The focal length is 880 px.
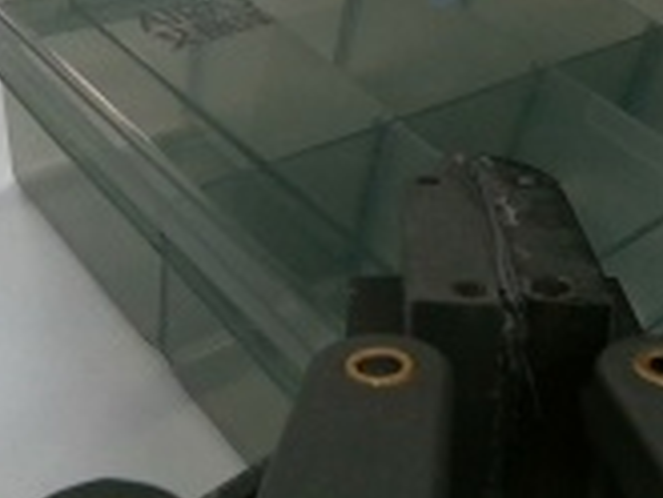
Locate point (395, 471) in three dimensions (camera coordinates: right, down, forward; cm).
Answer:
(0.5, 1.6, 6.1)

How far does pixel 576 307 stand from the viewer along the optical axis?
0.261 feet

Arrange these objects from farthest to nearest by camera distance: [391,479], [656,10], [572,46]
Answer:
[656,10] → [572,46] → [391,479]

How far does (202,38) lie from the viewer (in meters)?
0.177

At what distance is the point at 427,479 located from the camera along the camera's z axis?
6.1 centimetres

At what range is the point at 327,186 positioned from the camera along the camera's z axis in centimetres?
15.7

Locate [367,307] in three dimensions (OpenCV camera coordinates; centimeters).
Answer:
(0.4, 0.6, 9.0)

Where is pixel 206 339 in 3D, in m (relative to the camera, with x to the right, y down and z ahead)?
(-0.020, 0.015, 0.144)

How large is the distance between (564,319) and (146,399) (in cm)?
9.9

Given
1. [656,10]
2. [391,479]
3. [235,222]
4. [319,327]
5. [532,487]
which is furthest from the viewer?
[656,10]

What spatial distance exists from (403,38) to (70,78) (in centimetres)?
7.6

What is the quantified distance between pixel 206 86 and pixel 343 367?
0.328 feet

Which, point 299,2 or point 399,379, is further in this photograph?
point 299,2

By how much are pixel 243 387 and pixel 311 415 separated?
0.249 feet

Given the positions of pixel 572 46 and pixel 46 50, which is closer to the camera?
pixel 46 50

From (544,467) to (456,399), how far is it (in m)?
0.011

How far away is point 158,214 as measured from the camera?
0.138 metres

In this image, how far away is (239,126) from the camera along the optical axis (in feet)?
0.504

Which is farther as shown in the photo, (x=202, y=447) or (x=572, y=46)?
(x=572, y=46)

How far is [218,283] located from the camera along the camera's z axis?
0.429ft

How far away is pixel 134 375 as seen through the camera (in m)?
0.163

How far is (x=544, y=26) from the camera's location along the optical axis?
20.7cm
